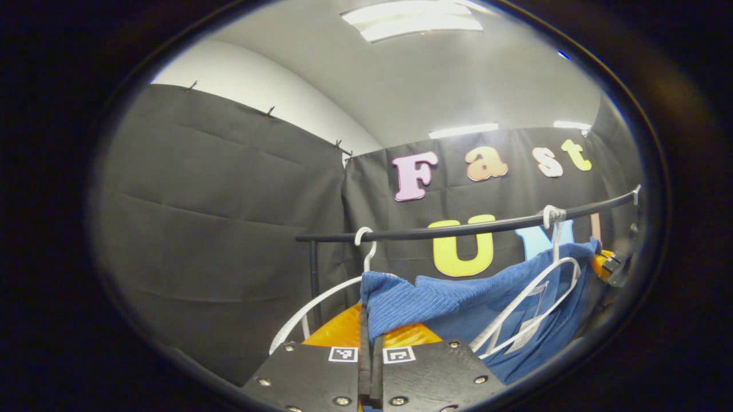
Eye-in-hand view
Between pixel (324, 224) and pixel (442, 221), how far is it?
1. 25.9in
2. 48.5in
1
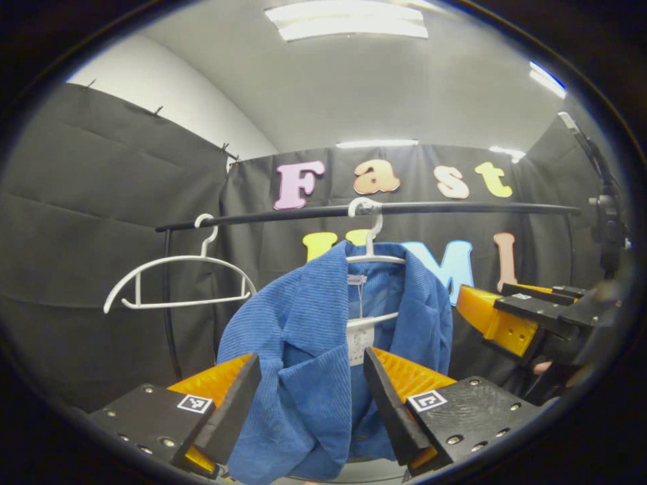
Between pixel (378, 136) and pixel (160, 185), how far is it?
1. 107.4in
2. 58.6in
1
